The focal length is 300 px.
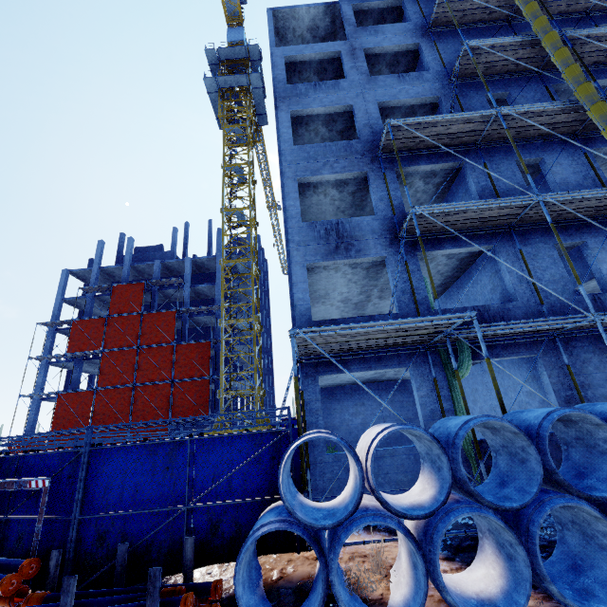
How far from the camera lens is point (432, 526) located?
13.1 feet

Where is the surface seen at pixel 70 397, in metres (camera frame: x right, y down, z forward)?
(-23.96, 9.71, 31.23)

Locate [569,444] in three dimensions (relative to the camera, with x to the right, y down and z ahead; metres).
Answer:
(4.58, 2.43, 5.23)

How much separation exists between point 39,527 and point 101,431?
30270mm

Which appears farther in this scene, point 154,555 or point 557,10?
point 557,10

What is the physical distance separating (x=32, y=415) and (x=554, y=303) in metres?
45.3

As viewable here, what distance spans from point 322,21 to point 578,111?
14617mm

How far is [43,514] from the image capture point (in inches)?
212

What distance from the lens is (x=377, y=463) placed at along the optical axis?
8523 millimetres

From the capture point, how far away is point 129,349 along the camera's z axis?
108 ft

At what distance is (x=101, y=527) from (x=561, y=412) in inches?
311

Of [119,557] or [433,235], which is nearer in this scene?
[119,557]

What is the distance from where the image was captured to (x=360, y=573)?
178 inches

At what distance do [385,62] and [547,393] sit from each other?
17.7 meters

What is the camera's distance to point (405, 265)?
1052 centimetres

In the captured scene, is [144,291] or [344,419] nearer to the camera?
[344,419]

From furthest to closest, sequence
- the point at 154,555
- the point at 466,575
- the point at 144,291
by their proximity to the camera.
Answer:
the point at 144,291 → the point at 154,555 → the point at 466,575

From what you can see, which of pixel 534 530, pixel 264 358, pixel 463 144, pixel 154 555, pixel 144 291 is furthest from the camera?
pixel 264 358

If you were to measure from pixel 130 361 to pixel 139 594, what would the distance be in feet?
107

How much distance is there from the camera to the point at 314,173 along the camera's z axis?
41.0 ft

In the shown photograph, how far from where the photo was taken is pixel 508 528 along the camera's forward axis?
383 centimetres

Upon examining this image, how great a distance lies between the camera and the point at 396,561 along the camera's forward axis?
4695 millimetres

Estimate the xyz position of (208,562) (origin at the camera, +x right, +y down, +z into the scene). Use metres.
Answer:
(-1.63, 4.43, 5.18)
